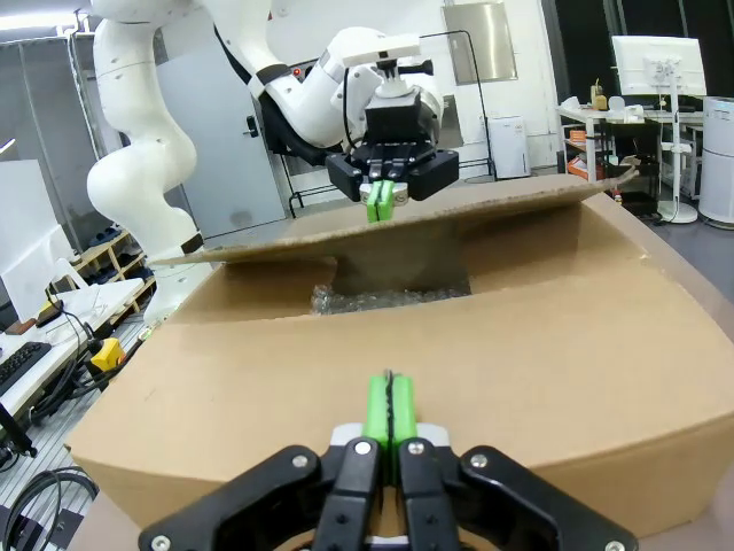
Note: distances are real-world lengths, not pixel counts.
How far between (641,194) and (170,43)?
4.551 meters

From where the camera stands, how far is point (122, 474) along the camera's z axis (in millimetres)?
162

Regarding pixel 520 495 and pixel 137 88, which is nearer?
pixel 520 495

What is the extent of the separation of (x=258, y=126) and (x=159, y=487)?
12.956 ft

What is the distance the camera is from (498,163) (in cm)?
362.4

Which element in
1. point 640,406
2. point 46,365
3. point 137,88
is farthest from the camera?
point 46,365

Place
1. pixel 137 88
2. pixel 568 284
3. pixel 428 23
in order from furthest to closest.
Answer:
pixel 428 23, pixel 137 88, pixel 568 284

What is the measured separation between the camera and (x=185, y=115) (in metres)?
3.592

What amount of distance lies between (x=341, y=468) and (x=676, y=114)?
9.918 feet

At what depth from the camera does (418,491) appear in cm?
8.9

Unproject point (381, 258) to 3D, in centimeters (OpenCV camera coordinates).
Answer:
(1.0, -2.0, 30.6)

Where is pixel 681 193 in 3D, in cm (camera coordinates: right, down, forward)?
(255.5, -74.7, 258.3)

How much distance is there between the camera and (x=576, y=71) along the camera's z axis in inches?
128.04

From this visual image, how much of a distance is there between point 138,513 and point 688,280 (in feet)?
1.692

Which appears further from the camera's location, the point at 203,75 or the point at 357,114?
the point at 203,75

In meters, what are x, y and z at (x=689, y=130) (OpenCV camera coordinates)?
(2.462, -1.184, 2.274)

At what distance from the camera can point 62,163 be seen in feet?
8.300

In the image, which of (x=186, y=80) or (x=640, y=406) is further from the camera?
(x=186, y=80)

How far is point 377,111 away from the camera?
370 mm

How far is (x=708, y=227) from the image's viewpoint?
2.108 meters

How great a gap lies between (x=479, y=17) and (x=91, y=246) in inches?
156.62

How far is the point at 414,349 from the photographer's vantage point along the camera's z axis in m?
0.201

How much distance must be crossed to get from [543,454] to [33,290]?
3.320ft
